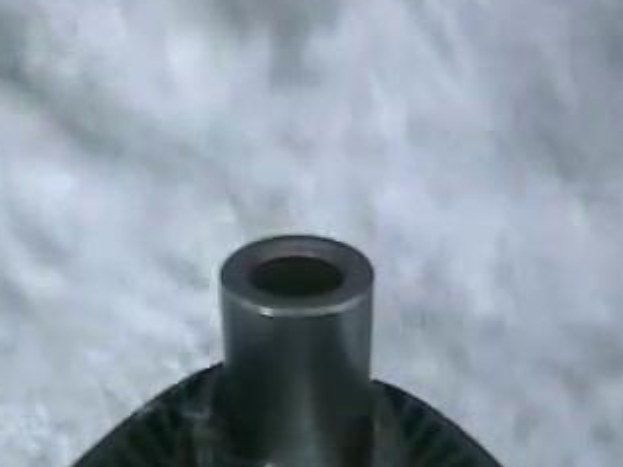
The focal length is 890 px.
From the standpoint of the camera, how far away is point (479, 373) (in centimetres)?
19.1

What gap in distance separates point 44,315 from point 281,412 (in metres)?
0.10

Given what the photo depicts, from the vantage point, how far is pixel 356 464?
0.12m

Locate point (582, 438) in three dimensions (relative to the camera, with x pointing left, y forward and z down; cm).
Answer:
(-6.0, 19.5, 4.6)

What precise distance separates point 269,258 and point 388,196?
0.06 m

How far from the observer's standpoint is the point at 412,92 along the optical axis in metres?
0.16

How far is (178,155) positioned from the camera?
17.5 centimetres

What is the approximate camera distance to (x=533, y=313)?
0.18m

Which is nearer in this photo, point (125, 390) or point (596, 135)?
point (596, 135)

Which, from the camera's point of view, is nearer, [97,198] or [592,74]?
[592,74]

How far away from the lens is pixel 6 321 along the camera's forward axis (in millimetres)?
197

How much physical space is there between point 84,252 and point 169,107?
38 mm

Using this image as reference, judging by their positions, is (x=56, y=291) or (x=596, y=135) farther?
(x=56, y=291)

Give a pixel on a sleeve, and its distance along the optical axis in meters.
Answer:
(293, 347), 0.105 meters

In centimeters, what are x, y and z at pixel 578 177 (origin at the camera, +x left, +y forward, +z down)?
(-5.1, 16.8, -1.1)

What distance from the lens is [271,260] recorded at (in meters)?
0.11

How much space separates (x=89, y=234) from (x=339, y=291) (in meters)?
0.09

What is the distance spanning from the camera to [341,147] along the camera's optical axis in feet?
0.56
